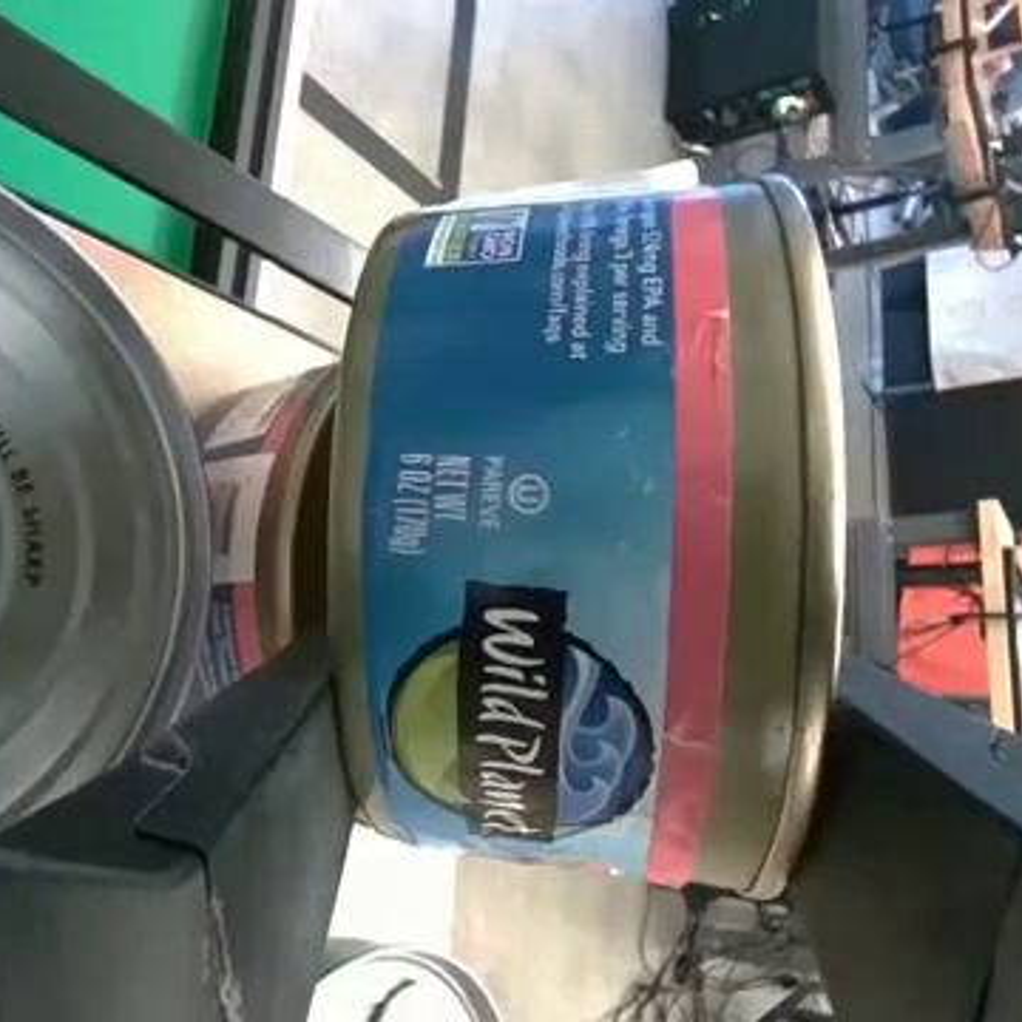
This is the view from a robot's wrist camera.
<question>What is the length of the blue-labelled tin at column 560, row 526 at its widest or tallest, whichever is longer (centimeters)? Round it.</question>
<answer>7 cm</answer>
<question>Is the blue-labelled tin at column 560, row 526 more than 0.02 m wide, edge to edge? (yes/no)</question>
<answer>yes</answer>
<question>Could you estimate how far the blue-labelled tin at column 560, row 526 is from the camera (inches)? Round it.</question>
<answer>3 in</answer>
